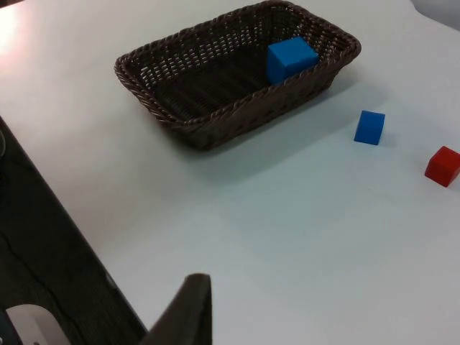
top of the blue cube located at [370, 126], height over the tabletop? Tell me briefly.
Its top is 1.1 inches up.

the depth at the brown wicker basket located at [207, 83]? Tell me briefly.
Somewhere near 25.1 inches.

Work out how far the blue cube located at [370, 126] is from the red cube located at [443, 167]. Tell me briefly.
Around 3.8 inches, point to point.

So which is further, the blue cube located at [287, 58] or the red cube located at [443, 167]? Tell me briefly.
I think the blue cube.

